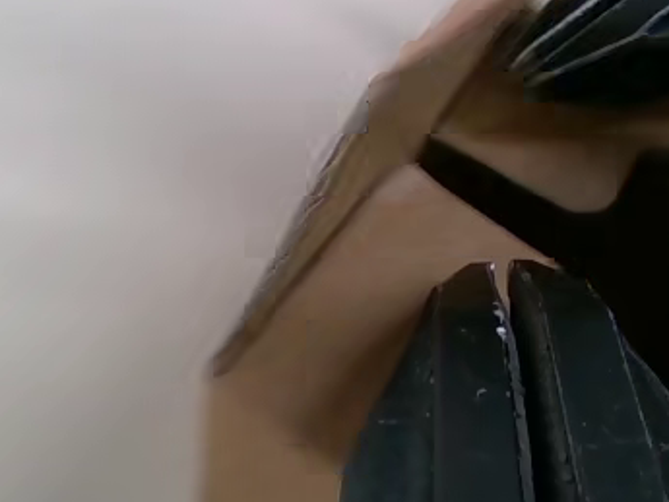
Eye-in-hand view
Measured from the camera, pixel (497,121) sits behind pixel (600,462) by 6.8 centimeters.
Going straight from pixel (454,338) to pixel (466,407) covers 0.9 centimeters.
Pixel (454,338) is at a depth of 7.2 centimeters.
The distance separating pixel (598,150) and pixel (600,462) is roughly 8.3 centimeters.
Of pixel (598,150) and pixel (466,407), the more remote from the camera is pixel (598,150).
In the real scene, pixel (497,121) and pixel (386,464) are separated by 7.7 centimeters, point to point.
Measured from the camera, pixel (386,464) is 6.4 centimeters away.
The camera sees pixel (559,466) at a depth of 6.0 centimeters.
